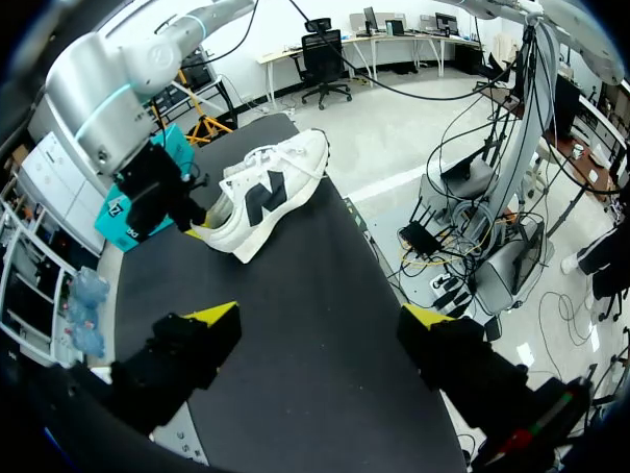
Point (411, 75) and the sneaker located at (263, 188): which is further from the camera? Between point (411, 75) and the sneaker located at (263, 188), the greater distance from the camera belongs to point (411, 75).
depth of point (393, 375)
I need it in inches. The z-distance from the camera to point (393, 375) is 9.7 inches.
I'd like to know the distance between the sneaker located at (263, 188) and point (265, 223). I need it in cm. The Euclidean distance from the sneaker located at (263, 188) to point (265, 223) measures 6.4 centimetres.
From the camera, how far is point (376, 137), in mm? The camera is separated from point (376, 137) by 1787 millimetres.
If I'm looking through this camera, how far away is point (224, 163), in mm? Point (224, 163) sits 631 millimetres from the camera.
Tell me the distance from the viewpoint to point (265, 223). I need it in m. From the lens, point (265, 223) is about 0.380 metres away.
